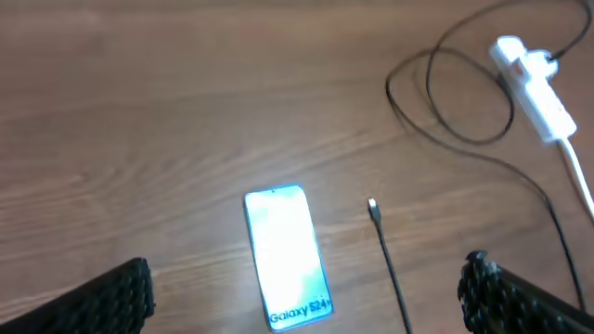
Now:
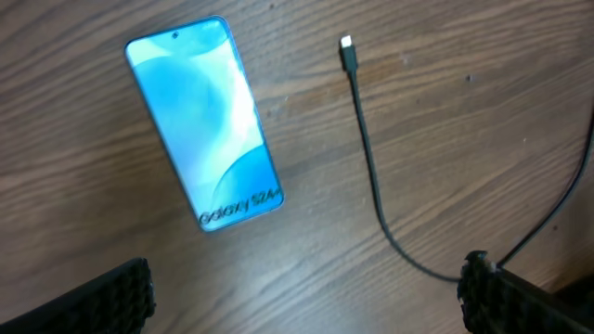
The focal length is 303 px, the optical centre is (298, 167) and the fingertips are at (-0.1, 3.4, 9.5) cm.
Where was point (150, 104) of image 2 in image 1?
[252, 230]
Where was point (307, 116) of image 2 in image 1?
[349, 248]
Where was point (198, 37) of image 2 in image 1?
[285, 193]
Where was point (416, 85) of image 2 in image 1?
[422, 234]
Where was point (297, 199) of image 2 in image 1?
[342, 313]
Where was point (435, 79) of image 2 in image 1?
[435, 231]
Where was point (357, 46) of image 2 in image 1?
[379, 206]
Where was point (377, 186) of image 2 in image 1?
[405, 309]
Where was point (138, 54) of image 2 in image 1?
[251, 200]
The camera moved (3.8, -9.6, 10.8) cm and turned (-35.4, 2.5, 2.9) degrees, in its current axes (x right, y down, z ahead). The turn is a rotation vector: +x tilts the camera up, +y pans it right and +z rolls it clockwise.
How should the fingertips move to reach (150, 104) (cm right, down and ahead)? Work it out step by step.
Match in image 1: (252, 230)
Lens distortion: small
Corrected for the turn = (252, 230) rotated by (35.4, -2.5, -2.9) degrees = (233, 37)
Disparity in x = 233 − 150 = 83 px
Pixels from centre = 233 − 298 = -65 px
Depth = (focal length × move right − pixels from centre × move ahead) ÷ disparity = (303 × 3.8 − (-65) × 10.8) ÷ 83 = (1151.4 − (-702)) ÷ 83 = 1853.4 ÷ 83 = 22.3 cm
Right of the camera = (x − centre x) × depth ÷ focal length = (150 − 298) × 22.3 ÷ 303 = -10.9 cm
Down from the camera = (y − centre y) × depth ÷ focal length = (104 − 167) × 22.3 ÷ 303 = -4.6 cm
From the fingertips = (right, down, depth) − fingertips = (-10.9, -4.6, 22.3) − (-0.1, 3.4, 9.5) = (-10.8, -8.0, 12.8) cm
Is that point where the fingertips would close? no
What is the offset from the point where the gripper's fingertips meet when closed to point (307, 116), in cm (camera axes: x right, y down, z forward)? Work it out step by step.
Match in image 1: (349, 248)
Lens distortion: small
Corrected for the turn = (349, 248) rotated by (35.4, -2.5, -2.9) degrees = (336, 52)
Disparity in y = 52 − 116 = -64 px
Pixels from centre = 52 − 167 = -115 px
Depth = (focal length × move down − pixels from centre × move ahead) ÷ disparity = (303 × (-9.6) − (-115) × 10.8) ÷ (-64) = (-2908.8 − (-1242)) ÷ (-64) = -1666.8 ÷ (-64) = 26.0 cm
Right of the camera = (x − centre x) × depth ÷ focal length = (307 − 298) × 26.0 ÷ 303 = 0.8 cm
Down from the camera = (y − centre y) × depth ÷ focal length = (116 − 167) × 26.0 ÷ 303 = -4.4 cm
From the fingertips = (right, down, depth) − fingertips = (0.8, -4.4, 26.0) − (-0.1, 3.4, 9.5) = (0.9, -7.8, 16.5) cm
Is that point where the fingertips would close? no
